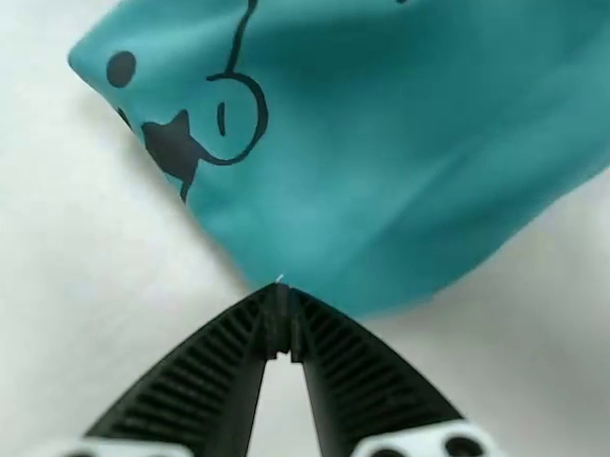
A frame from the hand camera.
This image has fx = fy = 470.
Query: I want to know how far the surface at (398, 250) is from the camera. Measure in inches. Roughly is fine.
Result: 7 in
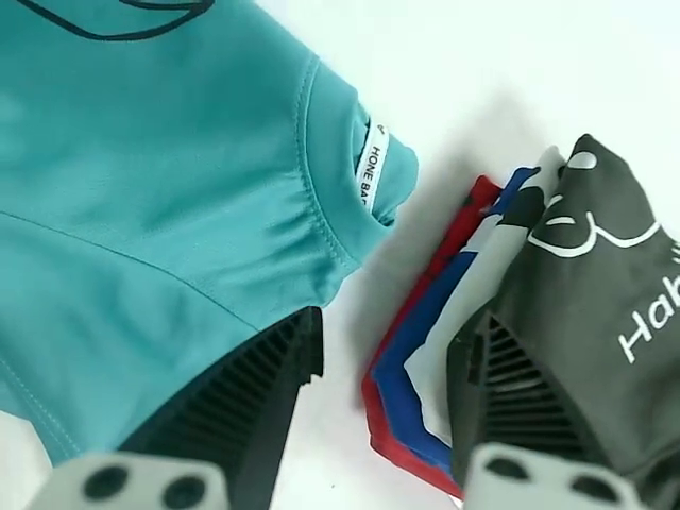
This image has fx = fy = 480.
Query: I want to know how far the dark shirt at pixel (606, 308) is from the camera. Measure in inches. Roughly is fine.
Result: 8 in
